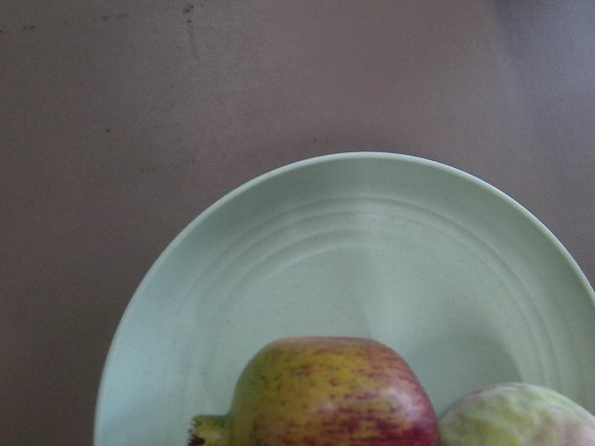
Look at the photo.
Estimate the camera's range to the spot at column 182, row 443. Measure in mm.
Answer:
~191 mm
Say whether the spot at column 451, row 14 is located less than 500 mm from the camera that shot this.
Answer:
yep
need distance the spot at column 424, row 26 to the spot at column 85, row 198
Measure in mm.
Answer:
~198 mm
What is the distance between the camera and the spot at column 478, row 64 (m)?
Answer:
~0.250 m
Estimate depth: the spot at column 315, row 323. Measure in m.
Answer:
~0.211 m
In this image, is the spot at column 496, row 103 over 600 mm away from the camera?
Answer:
nope
